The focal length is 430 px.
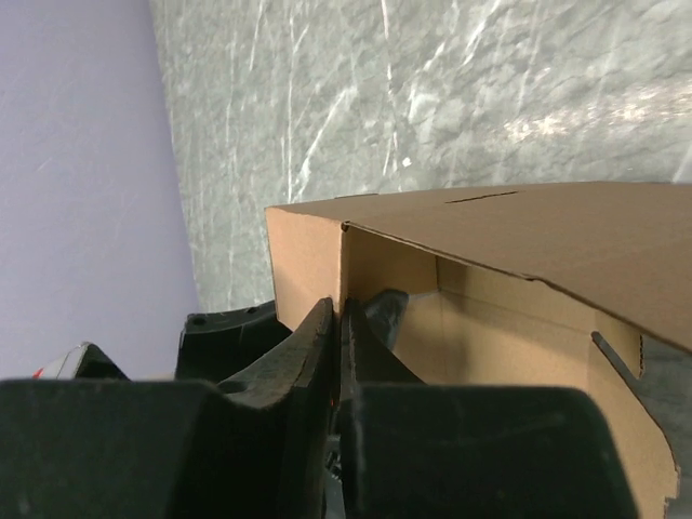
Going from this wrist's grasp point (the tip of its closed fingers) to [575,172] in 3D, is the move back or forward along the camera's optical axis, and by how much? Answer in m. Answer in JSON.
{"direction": "forward", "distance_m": 0.035}

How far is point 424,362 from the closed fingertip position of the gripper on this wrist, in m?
0.105

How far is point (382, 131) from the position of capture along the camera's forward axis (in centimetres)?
27.8

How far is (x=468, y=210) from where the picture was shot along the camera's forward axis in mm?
134

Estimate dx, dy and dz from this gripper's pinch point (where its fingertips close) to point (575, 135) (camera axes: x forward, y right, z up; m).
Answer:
(0.032, 0.101, 0.071)

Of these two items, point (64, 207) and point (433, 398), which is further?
point (64, 207)

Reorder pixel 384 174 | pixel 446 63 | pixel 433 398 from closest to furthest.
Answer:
pixel 433 398
pixel 446 63
pixel 384 174

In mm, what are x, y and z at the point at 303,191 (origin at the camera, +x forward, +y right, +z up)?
(369, -44, 57)

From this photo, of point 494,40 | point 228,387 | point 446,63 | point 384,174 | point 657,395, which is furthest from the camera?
point 384,174

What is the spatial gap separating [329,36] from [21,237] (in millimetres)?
544

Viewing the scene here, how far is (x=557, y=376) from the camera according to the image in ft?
0.602

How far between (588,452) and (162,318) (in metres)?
0.752

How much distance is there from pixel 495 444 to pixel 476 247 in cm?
6.9

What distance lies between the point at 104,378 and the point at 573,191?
23.0 centimetres

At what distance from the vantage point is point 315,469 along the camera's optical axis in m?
0.071

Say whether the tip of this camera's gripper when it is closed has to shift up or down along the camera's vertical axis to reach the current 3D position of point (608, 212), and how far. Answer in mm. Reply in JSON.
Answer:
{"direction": "up", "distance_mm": 32}

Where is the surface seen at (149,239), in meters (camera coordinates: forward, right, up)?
(0.679, -0.328, 0.028)

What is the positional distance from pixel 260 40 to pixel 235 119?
3.86 inches

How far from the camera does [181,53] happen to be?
55.6 centimetres

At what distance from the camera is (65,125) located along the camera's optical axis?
60.8cm

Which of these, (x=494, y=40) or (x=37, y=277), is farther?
(x=37, y=277)

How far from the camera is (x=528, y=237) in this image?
0.336ft

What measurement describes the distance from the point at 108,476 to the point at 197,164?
23.61 inches

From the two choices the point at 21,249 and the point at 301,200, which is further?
the point at 21,249

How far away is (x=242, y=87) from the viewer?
428 millimetres

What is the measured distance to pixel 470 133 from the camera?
22.4cm

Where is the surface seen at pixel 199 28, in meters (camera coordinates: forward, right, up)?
(0.490, -0.180, 0.266)
